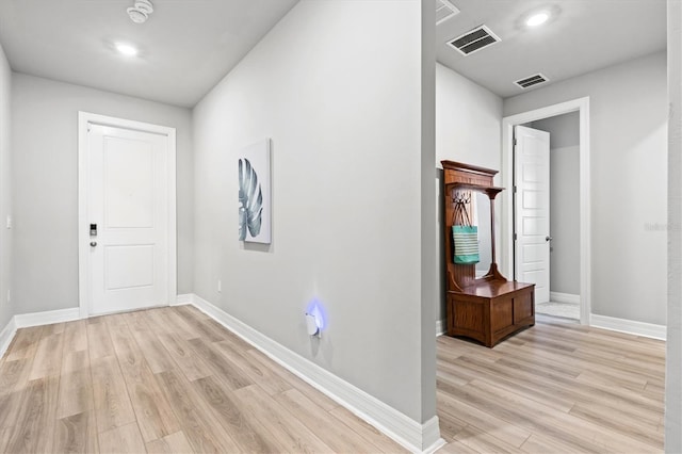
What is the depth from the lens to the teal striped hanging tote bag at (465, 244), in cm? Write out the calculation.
Edge pixels: (465, 225), (465, 264)
Real size across the view: about 39.0 cm
Size in pixels = 264 - 225 = 39 px
Focal length: about 350 px
Depth = focal length * real size / size in pixels = 350 * 39.0 / 39 = 350.0 cm
